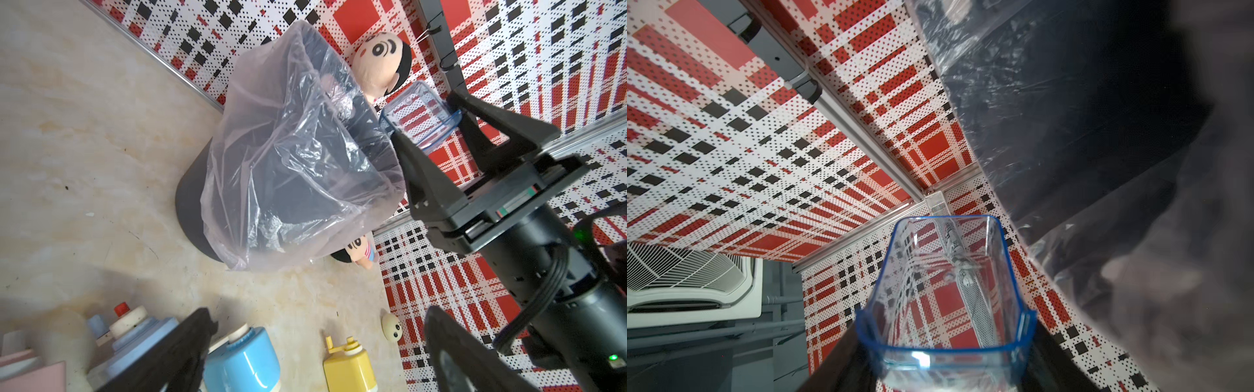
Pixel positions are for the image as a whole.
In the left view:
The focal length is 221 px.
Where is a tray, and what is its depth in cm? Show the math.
Location: (418, 115)
Opposite edges: (396, 98), (443, 140)
Span in the image = √((443 - 396)² + (140 - 98)²) = 63 px
True span ≈ 5.7 cm
Depth = focal length · true span / span in the image = 221 · 5.7 / 63 = 20.0 cm
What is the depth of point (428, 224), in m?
0.190
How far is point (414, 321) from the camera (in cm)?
76.5
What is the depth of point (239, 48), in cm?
47.8
